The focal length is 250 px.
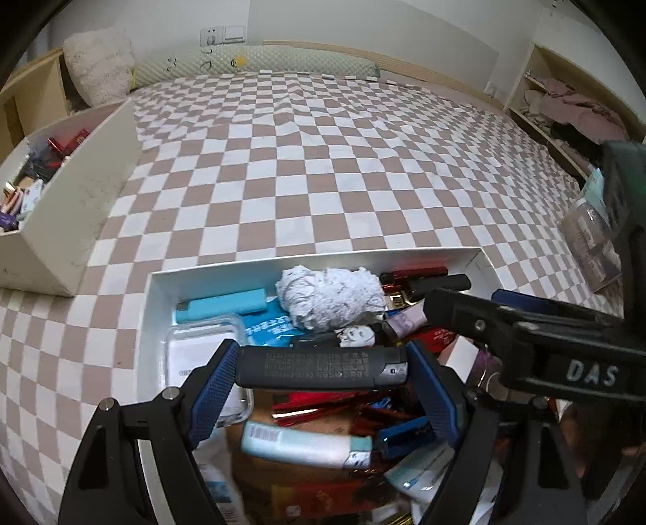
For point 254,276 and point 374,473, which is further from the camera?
point 254,276

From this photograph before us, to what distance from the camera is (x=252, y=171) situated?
11.81 inches

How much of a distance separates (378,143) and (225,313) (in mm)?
374

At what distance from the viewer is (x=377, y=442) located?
5.08 inches

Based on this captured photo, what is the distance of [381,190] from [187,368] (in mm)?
301

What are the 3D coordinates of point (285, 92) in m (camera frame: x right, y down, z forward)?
(-0.087, -0.451, 0.479)

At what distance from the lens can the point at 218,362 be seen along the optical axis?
8.7 cm

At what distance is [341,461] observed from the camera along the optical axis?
119 millimetres

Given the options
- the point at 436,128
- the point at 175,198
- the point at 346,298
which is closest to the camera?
the point at 346,298

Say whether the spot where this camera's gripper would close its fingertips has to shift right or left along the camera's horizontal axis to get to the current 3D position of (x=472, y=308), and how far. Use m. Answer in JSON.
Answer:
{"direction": "right", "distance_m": 0.065}

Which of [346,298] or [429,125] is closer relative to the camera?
[346,298]

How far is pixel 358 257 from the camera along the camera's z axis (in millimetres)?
196

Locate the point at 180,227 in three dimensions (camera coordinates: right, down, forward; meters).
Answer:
(-0.157, -0.055, 0.241)

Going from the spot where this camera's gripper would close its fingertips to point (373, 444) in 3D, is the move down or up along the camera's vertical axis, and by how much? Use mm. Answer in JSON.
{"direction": "down", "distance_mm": 71}

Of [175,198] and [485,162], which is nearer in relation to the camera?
[175,198]

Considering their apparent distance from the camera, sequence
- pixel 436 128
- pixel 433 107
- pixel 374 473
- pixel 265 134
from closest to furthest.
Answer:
pixel 374 473 → pixel 265 134 → pixel 436 128 → pixel 433 107

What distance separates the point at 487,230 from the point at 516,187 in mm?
274

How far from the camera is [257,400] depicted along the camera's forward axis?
0.478 feet

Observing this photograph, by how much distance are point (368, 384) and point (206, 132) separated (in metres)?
0.437

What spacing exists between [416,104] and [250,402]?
82.5 cm

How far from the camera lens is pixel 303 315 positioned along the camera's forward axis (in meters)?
0.172

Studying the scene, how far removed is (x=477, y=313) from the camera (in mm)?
88

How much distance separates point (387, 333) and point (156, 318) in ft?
0.588

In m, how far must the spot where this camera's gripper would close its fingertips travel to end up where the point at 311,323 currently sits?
0.048

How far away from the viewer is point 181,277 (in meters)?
0.167

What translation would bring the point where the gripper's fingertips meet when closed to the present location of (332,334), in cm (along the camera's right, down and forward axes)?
(0.9, 0.8, 4.9)

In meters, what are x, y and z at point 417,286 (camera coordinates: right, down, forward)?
(0.087, 0.009, 0.213)
